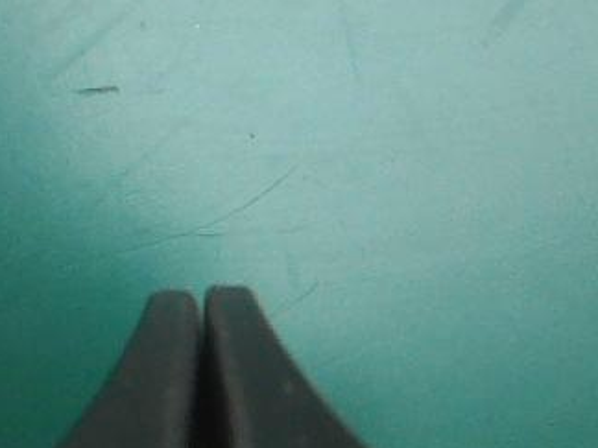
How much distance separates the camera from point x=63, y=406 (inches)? Around 7.7 in
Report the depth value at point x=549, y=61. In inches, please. Around 8.6 in
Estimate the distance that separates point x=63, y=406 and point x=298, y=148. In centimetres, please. Around 7.5 cm
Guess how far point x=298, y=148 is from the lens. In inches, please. Around 8.1 in
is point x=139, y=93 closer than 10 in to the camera Yes
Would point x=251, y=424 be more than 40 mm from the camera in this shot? Yes
